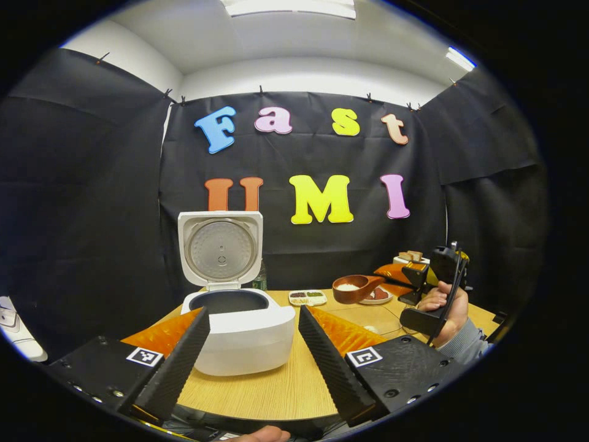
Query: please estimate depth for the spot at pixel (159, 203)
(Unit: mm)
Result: 1051
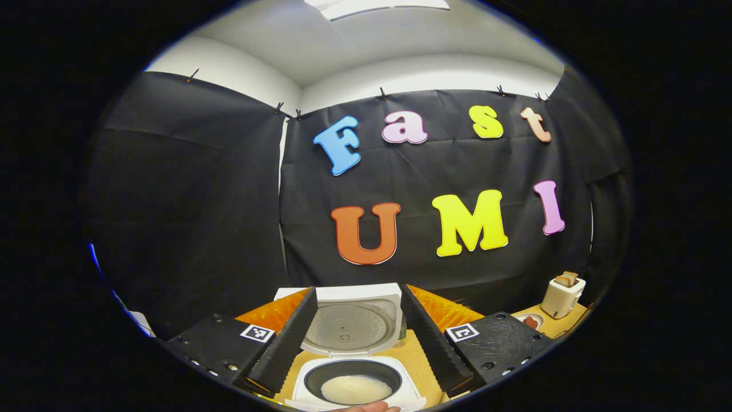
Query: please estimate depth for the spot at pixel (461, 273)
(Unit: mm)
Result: 671
